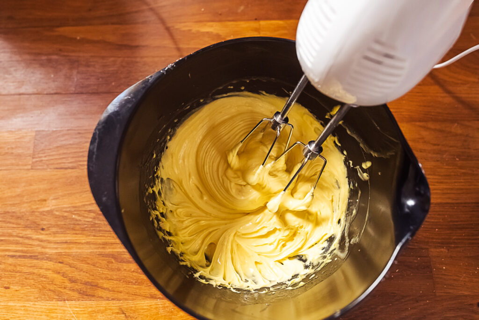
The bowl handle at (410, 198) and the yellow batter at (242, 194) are 15.3 cm apart.
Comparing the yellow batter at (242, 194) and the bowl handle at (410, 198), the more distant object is the yellow batter.
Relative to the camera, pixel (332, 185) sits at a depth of 37.1 cm.
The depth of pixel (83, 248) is 36.5 cm.
